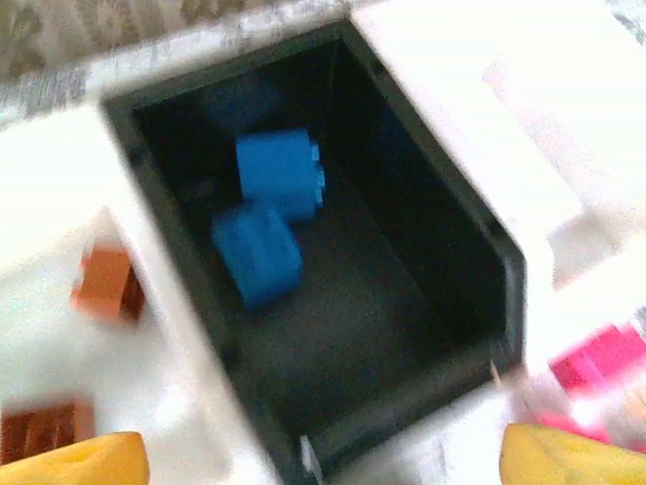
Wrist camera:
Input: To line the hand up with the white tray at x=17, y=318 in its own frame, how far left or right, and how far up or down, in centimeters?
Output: left by 15.4; down by 4.5
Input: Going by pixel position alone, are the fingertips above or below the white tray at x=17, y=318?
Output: below
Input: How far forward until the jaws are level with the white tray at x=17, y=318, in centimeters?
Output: 13.1
